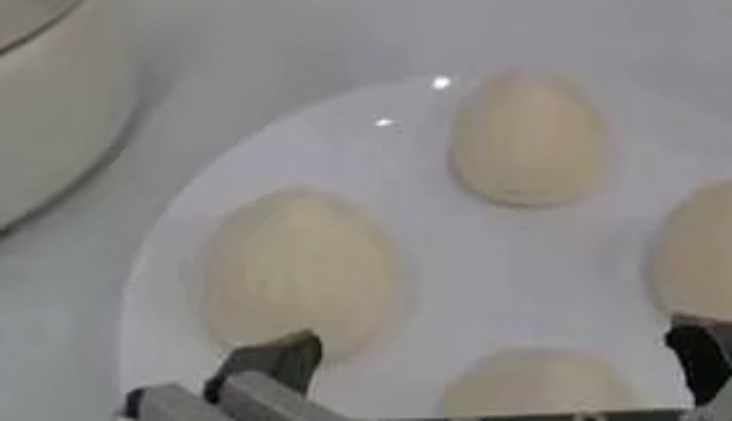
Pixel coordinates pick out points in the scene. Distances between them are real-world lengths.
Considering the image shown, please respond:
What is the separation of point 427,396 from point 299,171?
15.2 centimetres

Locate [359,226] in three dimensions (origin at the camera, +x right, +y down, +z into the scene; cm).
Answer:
(-0.2, 0.6, 37.6)

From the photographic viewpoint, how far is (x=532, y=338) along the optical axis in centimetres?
35.7

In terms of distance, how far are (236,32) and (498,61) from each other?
0.19 m

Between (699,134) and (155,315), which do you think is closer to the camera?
(155,315)

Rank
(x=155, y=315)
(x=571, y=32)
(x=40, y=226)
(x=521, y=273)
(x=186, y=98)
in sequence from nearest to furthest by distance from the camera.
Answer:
1. (x=155, y=315)
2. (x=521, y=273)
3. (x=40, y=226)
4. (x=186, y=98)
5. (x=571, y=32)

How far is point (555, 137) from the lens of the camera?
0.44 metres

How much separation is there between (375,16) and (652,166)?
0.846 feet

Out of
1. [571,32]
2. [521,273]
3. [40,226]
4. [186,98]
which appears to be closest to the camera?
[521,273]

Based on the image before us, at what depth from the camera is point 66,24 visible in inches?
17.04

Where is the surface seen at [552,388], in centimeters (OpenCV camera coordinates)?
(6.9, 6.5, 31.8)

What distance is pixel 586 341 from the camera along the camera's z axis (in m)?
0.35

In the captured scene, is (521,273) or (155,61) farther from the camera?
(155,61)

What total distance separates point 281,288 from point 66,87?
0.18 m

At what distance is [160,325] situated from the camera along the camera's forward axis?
34.9cm

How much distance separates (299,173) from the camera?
44.1 centimetres

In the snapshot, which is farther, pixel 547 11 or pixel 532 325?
pixel 547 11

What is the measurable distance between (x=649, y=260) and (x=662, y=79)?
0.18m

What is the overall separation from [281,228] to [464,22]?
0.31m

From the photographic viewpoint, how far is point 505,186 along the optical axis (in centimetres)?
43.5

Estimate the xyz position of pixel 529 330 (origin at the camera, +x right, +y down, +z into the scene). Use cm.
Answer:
(6.9, 5.0, 35.9)

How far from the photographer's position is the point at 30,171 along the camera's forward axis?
44.2cm

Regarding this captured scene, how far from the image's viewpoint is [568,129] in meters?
0.45
